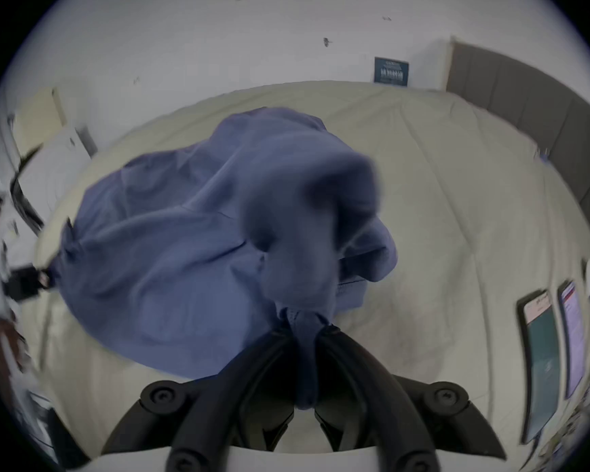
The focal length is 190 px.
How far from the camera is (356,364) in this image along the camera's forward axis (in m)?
0.06

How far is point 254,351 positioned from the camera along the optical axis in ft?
0.24

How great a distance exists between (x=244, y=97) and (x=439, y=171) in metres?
0.55

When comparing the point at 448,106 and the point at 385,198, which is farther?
the point at 448,106

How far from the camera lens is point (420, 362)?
0.293 feet

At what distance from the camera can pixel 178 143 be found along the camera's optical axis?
0.32m

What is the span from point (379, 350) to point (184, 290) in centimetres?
14.8

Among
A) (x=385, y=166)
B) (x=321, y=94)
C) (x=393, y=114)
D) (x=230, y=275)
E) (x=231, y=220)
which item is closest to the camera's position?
(x=230, y=275)

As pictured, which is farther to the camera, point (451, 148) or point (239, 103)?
point (239, 103)

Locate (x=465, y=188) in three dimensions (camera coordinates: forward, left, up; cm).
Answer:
(16.8, -20.6, 5.9)

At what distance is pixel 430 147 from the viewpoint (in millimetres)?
219

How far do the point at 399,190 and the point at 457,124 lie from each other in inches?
13.22

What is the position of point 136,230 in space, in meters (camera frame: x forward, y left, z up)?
(0.160, 0.168, 0.006)

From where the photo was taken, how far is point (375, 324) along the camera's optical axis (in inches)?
4.30

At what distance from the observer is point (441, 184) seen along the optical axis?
0.17 metres

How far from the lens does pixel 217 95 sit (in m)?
0.65

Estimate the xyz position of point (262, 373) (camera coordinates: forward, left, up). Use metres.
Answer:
(0.060, 0.013, -0.051)

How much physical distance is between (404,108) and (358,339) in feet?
1.50

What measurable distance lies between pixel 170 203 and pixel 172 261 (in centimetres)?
8.4

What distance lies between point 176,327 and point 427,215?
23.4 cm

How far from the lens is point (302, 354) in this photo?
8.5 centimetres

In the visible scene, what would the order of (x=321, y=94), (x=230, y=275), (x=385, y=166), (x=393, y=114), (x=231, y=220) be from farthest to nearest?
(x=321, y=94)
(x=393, y=114)
(x=385, y=166)
(x=231, y=220)
(x=230, y=275)

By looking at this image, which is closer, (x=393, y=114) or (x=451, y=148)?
(x=451, y=148)
